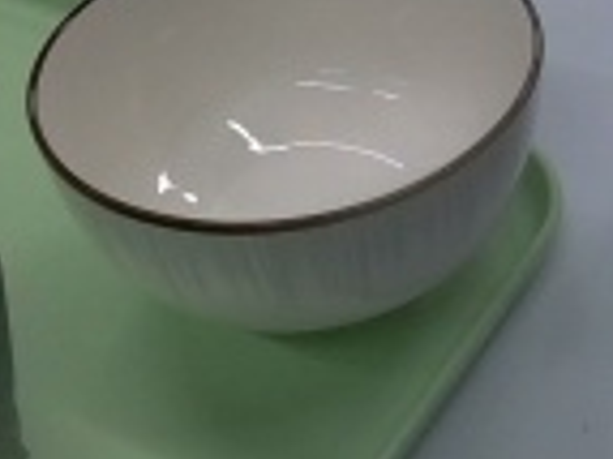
**Question:** is the spot at column 190, row 383 further away than 7 inches from cam
**Answer:** Yes.

**Question:** is the spot at column 32, row 263 further away than 20 inches from cam
**Answer:** No.

**Question:** is the spot at column 349, row 165 further away than 20 inches from cam
**Answer:** No.

**Question:** is the spot at column 105, row 272 further away than 20 inches from cam
**Answer:** No.

**Question:** is the spot at column 503, row 122 further away than 10 inches from cam
**Answer:** No.

**Question:** is the spot at column 435, row 203 further away than 4 inches from cam
**Answer:** Yes.

**Question:** What distance separates the spot at column 435, row 203 from the spot at column 32, row 263?
**Answer:** 5.2 inches.

